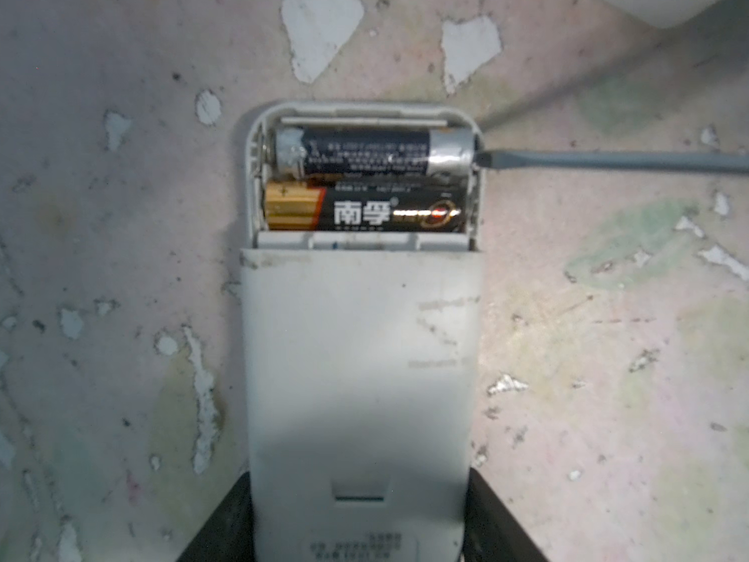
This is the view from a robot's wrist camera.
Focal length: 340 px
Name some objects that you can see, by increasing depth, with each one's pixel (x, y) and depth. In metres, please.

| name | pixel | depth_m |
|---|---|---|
| AA battery | [347, 206] | 0.072 |
| AA battery | [307, 152] | 0.072 |

